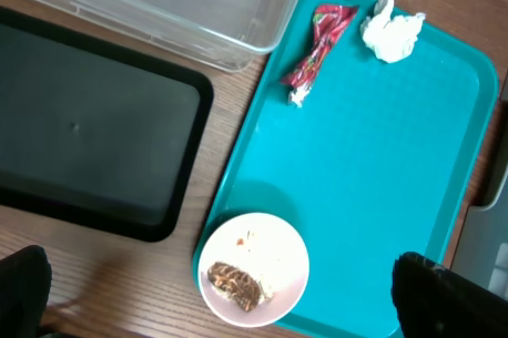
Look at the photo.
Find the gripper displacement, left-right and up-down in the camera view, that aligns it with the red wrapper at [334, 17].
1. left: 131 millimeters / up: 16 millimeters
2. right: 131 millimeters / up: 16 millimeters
2
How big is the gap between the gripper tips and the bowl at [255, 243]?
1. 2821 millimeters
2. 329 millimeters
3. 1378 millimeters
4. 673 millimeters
2
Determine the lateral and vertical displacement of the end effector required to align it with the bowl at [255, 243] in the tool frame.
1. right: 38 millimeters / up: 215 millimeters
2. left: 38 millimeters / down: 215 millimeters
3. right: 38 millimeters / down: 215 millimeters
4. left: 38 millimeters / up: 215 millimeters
3
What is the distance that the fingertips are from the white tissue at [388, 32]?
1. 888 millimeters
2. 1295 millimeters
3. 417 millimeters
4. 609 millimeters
3
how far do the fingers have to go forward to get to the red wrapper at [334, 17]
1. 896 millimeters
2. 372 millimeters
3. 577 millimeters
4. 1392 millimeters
2
